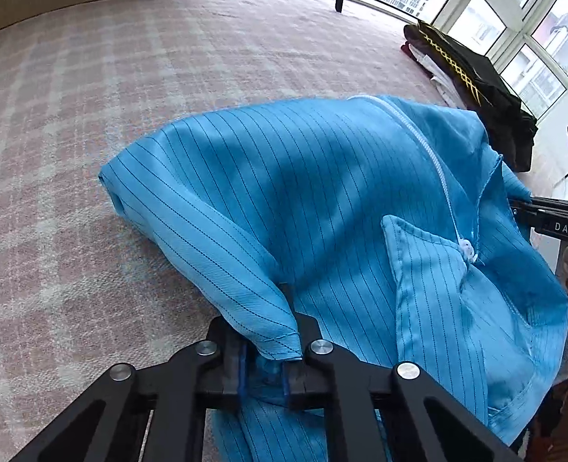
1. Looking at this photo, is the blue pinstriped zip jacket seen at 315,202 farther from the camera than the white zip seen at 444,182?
no
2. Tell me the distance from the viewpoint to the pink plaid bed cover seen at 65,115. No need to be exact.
about 156 millimetres
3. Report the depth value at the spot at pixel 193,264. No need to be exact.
about 84 millimetres
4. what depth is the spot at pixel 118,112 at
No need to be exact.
about 172 millimetres
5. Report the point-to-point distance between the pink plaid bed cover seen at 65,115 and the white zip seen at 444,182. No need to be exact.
about 272 millimetres
